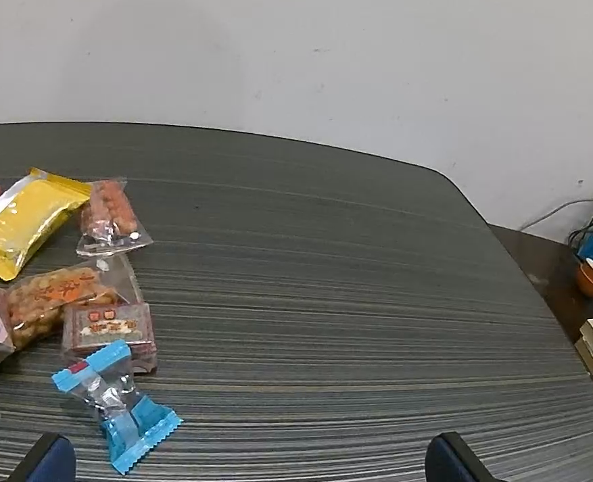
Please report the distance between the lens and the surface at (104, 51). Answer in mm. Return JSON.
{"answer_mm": 435}
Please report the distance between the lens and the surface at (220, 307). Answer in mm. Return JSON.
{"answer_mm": 273}
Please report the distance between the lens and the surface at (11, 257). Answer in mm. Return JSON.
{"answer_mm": 246}
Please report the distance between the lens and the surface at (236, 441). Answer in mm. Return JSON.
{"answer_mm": 196}
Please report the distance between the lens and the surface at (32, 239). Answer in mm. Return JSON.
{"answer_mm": 257}
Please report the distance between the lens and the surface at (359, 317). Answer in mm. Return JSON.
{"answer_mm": 304}
